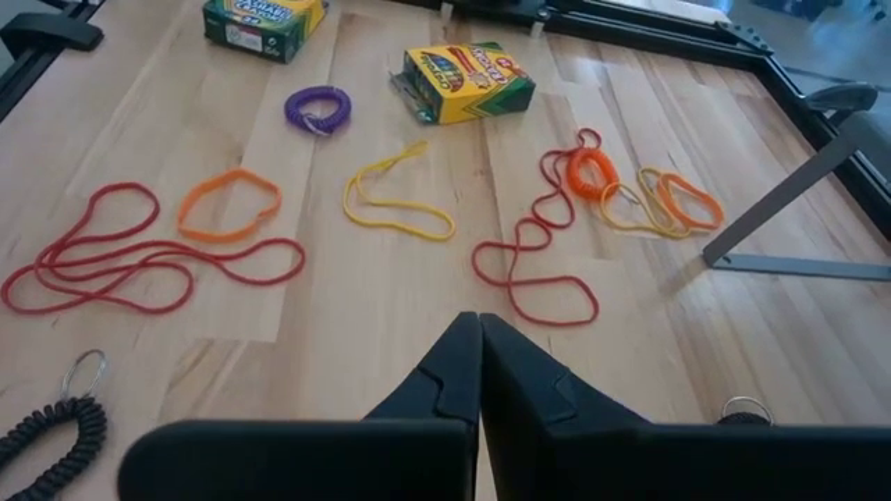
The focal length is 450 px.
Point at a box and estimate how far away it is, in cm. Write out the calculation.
Pixel: (261, 27)
Endpoints: (205, 31), (312, 31)
Span in the image = 312 - 205 = 107 px
Physical span: about 9.0 cm
Depth = focal length * physical span / span in the image = 450 * 9.0 / 107 = 37.9 cm
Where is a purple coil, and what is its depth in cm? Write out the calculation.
Pixel: (313, 124)
Endpoints: (284, 110), (350, 110)
Span in the image = 350 - 284 = 66 px
Physical span: about 5.0 cm
Depth = focal length * physical span / span in the image = 450 * 5.0 / 66 = 34.1 cm
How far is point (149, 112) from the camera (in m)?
0.323
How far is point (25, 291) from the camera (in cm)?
23.1
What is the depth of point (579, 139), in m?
0.413
